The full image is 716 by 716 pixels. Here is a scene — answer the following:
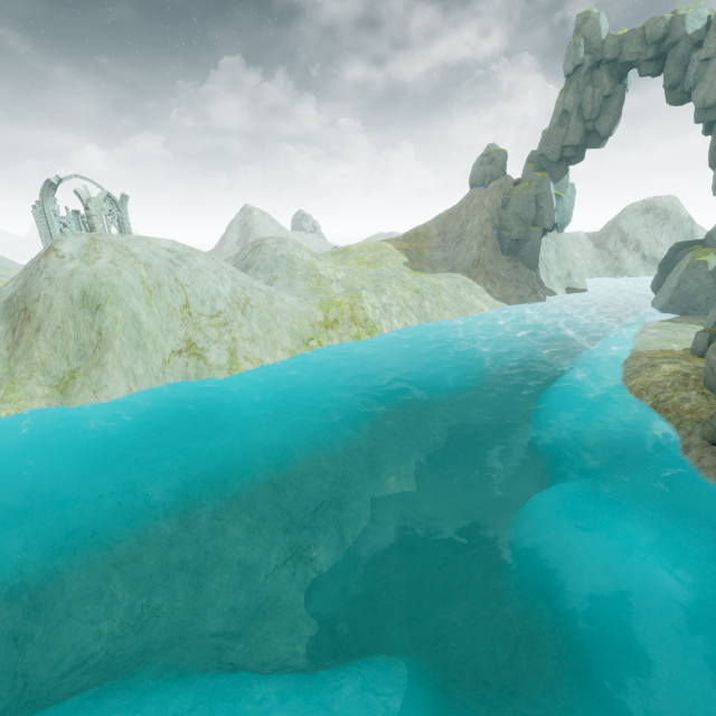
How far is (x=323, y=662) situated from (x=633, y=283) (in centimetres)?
7066

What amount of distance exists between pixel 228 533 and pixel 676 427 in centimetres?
2062

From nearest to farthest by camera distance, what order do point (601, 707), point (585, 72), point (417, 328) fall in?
point (601, 707) < point (417, 328) < point (585, 72)

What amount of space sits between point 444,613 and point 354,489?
7549 millimetres

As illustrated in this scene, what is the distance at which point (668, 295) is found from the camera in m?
35.0

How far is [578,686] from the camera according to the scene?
1013 cm

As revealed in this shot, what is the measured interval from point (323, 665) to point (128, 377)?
17363 millimetres

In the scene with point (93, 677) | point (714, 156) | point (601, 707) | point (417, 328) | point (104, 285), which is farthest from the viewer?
point (714, 156)

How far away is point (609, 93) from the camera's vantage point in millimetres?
39688

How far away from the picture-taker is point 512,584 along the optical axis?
13.3 meters

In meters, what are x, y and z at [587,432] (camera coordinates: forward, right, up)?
(19.12, 12.28, -3.97)

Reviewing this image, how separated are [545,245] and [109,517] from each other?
53169mm

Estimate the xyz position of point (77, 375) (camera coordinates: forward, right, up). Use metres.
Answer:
(19.98, -15.64, -0.97)

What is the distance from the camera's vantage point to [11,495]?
52.4 feet

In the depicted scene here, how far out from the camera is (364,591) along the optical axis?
16.4 meters

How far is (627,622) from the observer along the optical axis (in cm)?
1029

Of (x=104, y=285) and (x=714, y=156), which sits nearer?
(x=104, y=285)

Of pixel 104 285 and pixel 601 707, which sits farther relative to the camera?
pixel 104 285

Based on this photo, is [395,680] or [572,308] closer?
[395,680]

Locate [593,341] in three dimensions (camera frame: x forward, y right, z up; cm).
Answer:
(4200, 2763, 190)

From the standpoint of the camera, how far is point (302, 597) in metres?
16.8

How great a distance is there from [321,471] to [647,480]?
15386mm

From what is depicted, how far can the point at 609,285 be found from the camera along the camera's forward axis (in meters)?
60.5
